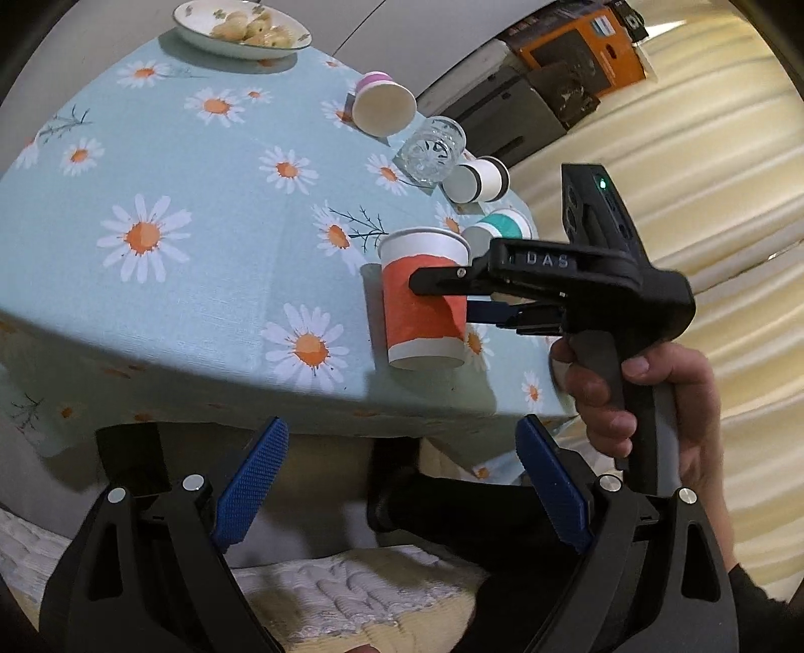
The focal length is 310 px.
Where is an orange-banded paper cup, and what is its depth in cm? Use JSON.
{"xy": [425, 329], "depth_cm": 19.9}
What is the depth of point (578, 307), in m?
0.15
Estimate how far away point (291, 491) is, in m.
0.52
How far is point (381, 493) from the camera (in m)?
0.59
